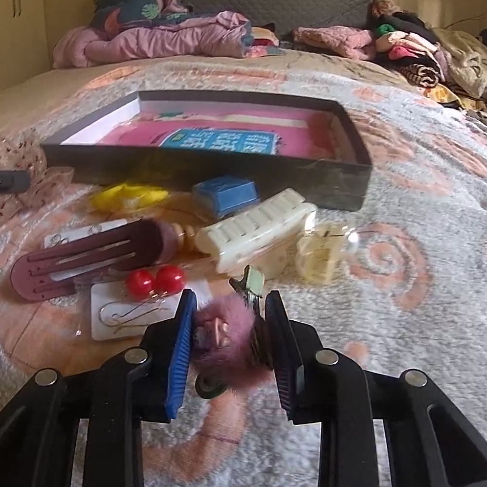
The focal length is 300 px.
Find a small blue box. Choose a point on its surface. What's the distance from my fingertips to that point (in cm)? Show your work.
Where the fingertips would meet: pixel (233, 308), depth ~ 12.9 cm
Small blue box: pixel (221, 196), depth ~ 18.8 cm
Forward = object depth - fingertip depth = 18.8 - 12.9 = 5.9 cm
Right of the fingertips ~ -0.7 cm
Down from the fingertips ~ -5.4 cm
Straight-line distance = sqrt(forward**2 + right**2 + down**2) = sqrt(5.9**2 + (-0.7)**2 + (-5.4)**2) = 8.0 cm
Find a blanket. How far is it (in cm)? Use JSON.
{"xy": [473, 280], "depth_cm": 16.1}
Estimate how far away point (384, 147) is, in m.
0.332
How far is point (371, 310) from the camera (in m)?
0.155
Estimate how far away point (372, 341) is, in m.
0.139
